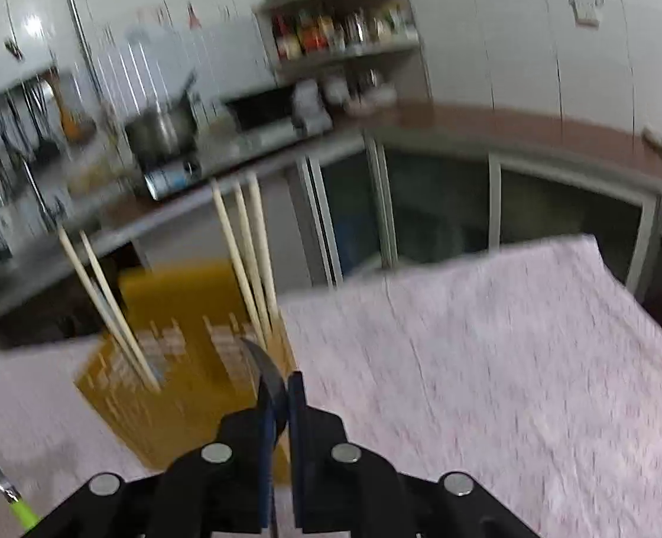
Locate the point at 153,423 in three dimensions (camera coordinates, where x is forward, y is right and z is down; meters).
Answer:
(0.217, -0.122, 0.109)

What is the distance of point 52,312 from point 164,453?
35.41 inches

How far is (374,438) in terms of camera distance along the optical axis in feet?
0.930

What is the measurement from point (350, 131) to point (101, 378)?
1250 millimetres

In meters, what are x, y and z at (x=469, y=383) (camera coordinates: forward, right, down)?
(0.311, 0.132, 0.103)

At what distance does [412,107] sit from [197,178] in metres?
1.091

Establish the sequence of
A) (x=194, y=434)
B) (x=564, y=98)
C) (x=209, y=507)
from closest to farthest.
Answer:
(x=209, y=507), (x=194, y=434), (x=564, y=98)

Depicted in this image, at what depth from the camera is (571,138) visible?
2.986 feet

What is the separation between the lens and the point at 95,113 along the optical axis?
1.130 meters

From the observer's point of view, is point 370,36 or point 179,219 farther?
point 370,36

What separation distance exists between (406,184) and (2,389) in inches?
54.32

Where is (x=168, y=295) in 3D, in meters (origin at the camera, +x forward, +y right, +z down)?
(0.251, -0.120, 0.019)

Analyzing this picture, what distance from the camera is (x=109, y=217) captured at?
101.8cm

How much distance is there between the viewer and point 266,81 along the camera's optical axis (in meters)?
1.620

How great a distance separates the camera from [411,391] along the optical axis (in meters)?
0.318

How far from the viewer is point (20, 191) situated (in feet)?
3.273

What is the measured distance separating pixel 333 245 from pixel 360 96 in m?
0.846

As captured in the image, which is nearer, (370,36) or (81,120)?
(81,120)

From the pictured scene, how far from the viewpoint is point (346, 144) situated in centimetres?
129.4

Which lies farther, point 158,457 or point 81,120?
point 81,120

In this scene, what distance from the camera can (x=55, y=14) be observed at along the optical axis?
861 millimetres

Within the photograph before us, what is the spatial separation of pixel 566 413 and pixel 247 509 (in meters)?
0.308

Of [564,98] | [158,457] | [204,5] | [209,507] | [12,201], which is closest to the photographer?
[209,507]
